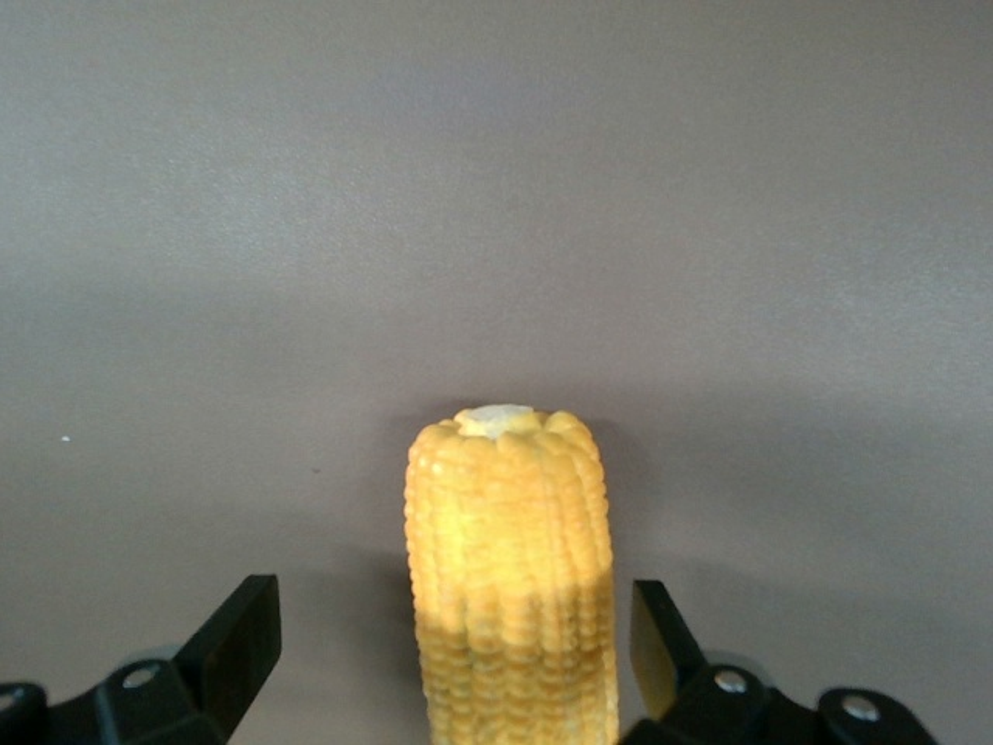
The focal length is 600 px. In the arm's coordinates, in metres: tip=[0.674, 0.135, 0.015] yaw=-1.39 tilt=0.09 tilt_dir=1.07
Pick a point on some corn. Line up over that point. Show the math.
Corn: pixel (508, 575)
Where the gripper would land: (460, 593)
Offset right in the image ≈ 0.015 m
Offset up in the image ≈ 0.016 m
Image right, in the arm's axes = (cos(yaw), sin(yaw)) = (cos(-1.39), sin(-1.39)) = (0.180, -0.984)
Image up, in the arm's axes = (-sin(yaw), cos(yaw)) = (0.984, 0.180)
Move = offset right × image right + offset up × image up = 0.015 × (0.180, -0.984) + 0.016 × (0.984, 0.180) = (0.018, -0.012) m
Target = tip + move = (0.674, 0.135) + (0.018, -0.012) = (0.692, 0.123) m
Length of the move = √(0.018² + (-0.012)²) = 0.022 m
Lined up before the move (within 0.02 m)? 0.022 ≥ 0.02, so no
